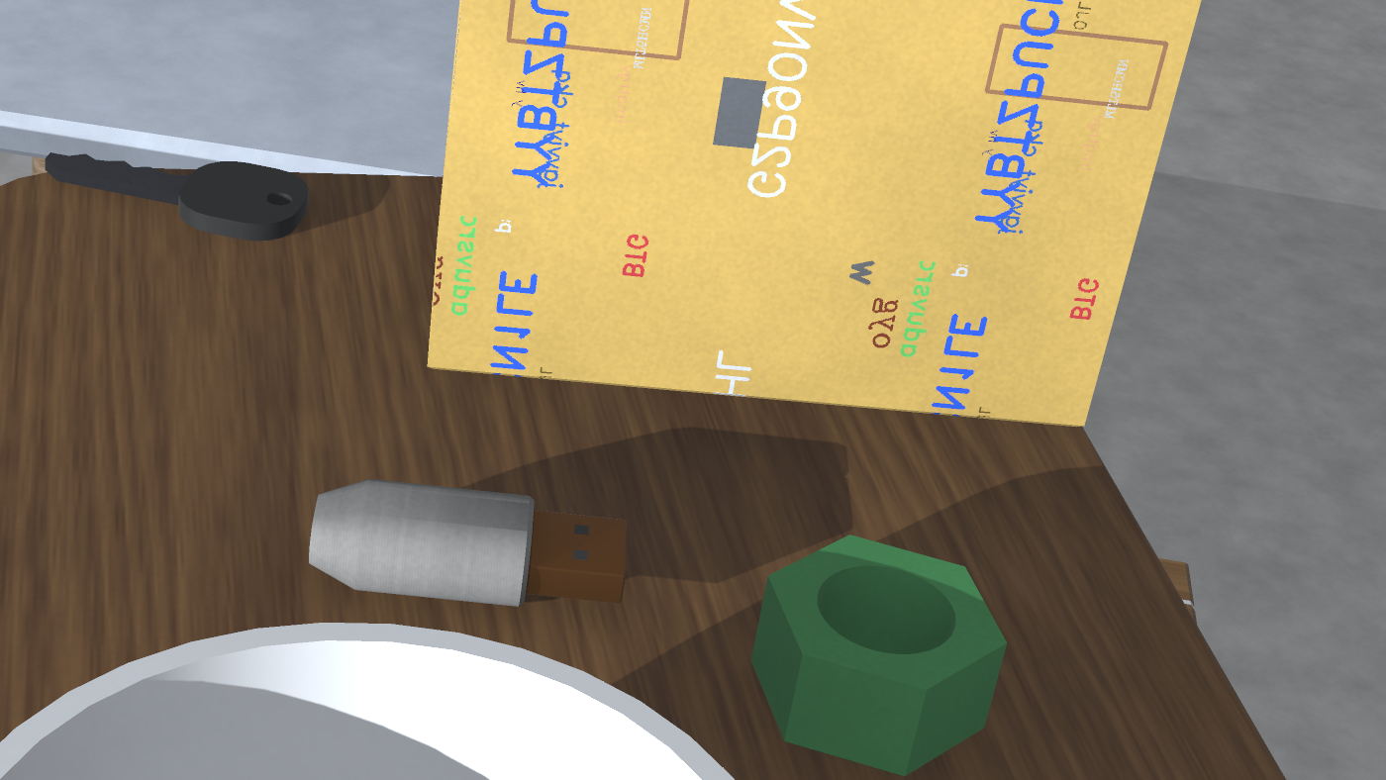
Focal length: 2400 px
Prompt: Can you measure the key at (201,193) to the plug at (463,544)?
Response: That's roughly 10.2 cm.

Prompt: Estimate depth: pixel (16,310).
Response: It's roughly 33.9 cm from the lens.

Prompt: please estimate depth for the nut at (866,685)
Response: It's 27.7 cm away.

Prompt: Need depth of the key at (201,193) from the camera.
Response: About 36.8 cm.

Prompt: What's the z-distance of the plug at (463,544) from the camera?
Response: It's 29.2 cm away.

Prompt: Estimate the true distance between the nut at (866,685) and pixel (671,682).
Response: Roughly 2.7 cm.

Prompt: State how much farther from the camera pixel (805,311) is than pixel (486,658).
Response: 8.6 cm farther.

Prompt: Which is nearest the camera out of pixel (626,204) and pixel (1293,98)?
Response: The closer one is pixel (626,204).

